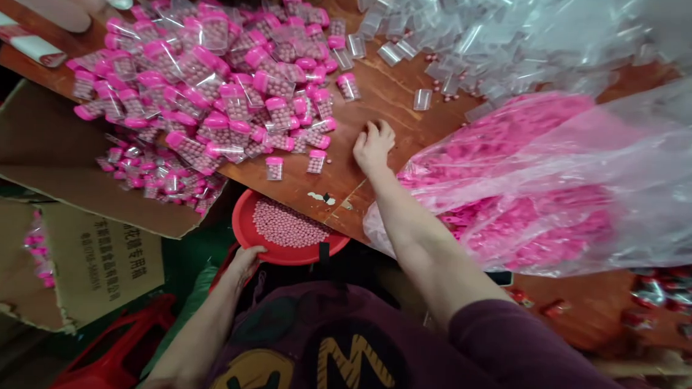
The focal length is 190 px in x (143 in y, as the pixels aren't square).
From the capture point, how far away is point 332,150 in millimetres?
462

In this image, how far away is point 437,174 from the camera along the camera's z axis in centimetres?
48.7

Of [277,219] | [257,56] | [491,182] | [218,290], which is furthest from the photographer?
[277,219]

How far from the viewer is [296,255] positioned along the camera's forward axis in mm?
551

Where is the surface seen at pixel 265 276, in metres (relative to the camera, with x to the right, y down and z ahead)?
(-0.195, 0.263, 0.449)

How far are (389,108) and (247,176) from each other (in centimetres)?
39.2

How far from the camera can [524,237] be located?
20.52 inches

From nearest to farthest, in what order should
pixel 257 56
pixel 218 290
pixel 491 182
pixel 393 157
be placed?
pixel 257 56
pixel 218 290
pixel 491 182
pixel 393 157

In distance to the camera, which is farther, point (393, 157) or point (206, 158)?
point (393, 157)

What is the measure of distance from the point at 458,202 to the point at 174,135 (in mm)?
604

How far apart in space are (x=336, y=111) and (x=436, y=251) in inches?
16.38

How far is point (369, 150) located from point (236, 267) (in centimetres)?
44.4

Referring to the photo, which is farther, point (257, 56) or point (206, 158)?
point (206, 158)

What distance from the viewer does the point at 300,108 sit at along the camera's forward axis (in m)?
0.37

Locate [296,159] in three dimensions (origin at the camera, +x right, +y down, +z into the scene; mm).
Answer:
(-117, -110, 441)

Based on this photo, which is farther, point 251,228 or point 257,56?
point 251,228

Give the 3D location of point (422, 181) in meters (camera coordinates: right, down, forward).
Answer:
(0.174, -0.043, 0.495)

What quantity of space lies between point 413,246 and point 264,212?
42.0cm

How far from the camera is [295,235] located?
0.57m

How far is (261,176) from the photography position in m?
0.43

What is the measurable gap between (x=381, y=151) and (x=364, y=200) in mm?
166

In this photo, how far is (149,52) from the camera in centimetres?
23.9

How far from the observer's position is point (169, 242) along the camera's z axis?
108.0cm
